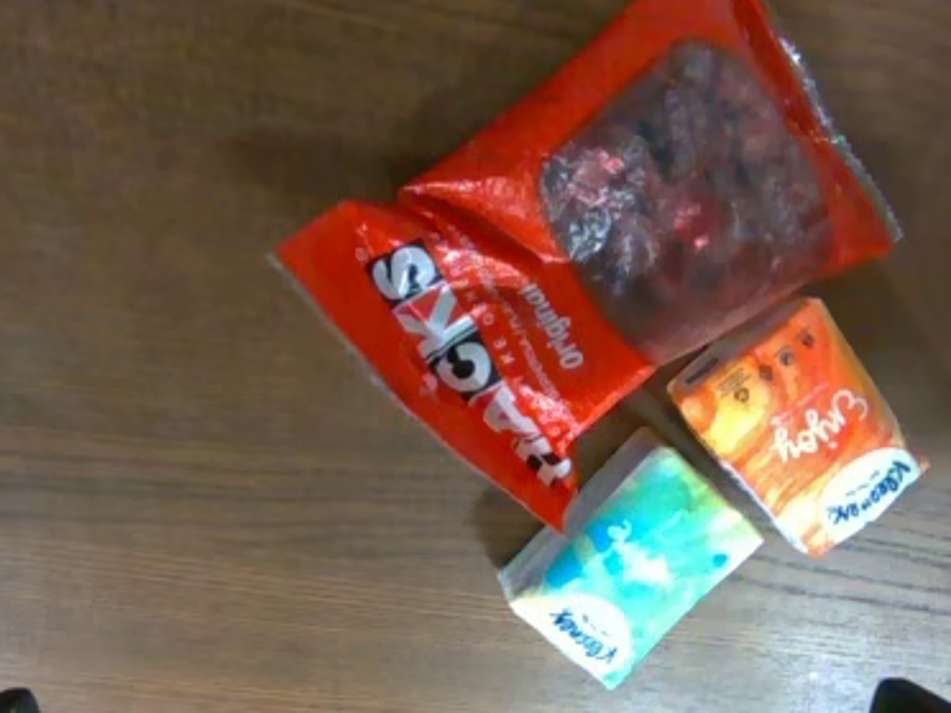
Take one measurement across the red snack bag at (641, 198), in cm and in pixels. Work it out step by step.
Real size ~ 15.0 cm
Edge pixels: (401, 402), (798, 67)
Size in pixels = sqrt((798 - 401)**2 + (402 - 67)**2) = 519 px
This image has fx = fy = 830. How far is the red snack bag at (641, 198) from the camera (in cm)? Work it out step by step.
Depth = focal length * real size / size in pixels = 830 * 15.0 / 519 = 24.0 cm
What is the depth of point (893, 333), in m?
0.29
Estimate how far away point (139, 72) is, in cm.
23.9
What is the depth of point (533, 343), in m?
0.24
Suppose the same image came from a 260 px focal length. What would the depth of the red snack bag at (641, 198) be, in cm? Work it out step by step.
Depth = focal length * real size / size in pixels = 260 * 15.0 / 519 = 7.5 cm
